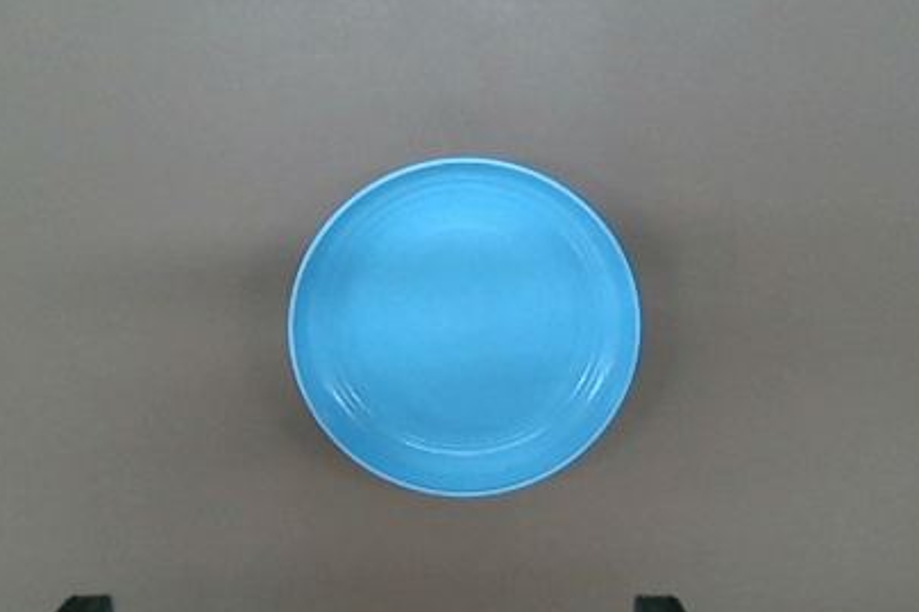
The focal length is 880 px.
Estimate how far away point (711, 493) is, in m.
0.54
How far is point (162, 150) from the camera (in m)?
0.50
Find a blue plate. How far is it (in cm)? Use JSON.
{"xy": [466, 307], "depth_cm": 51.2}
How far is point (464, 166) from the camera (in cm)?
48.1
